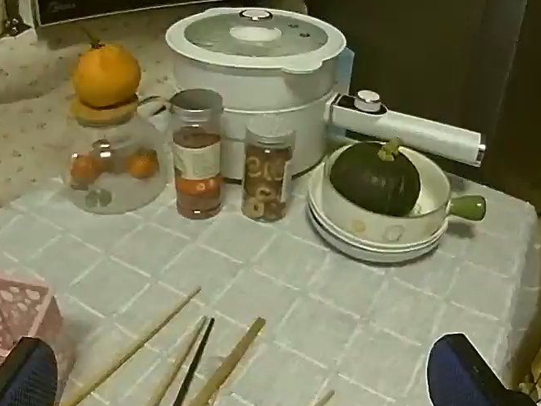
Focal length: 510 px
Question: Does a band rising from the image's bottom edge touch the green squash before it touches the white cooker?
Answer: Yes

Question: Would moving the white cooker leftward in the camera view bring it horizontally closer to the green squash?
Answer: No

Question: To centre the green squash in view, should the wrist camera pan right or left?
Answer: Right

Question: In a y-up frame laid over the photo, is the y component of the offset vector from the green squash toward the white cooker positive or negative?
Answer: Positive

